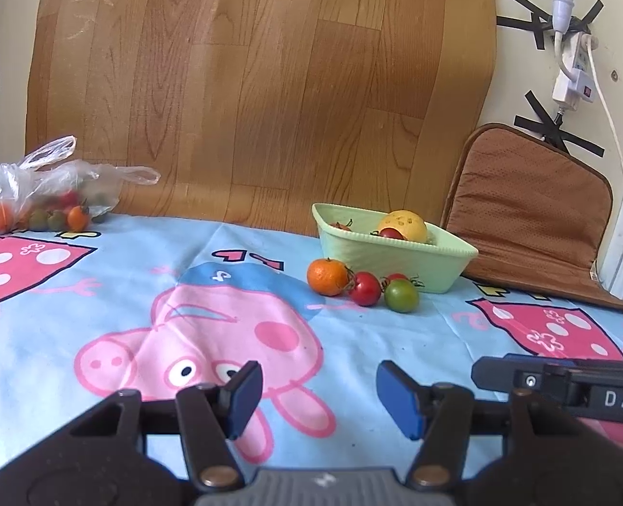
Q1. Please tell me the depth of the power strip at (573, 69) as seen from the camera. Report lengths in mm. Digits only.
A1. 404

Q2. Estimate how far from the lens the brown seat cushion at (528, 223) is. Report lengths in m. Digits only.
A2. 0.537

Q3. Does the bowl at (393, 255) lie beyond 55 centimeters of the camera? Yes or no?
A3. No

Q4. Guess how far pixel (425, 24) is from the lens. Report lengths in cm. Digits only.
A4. 42.6

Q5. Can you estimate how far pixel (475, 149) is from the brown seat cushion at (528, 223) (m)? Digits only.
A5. 0.165

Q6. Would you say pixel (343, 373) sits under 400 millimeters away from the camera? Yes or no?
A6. Yes

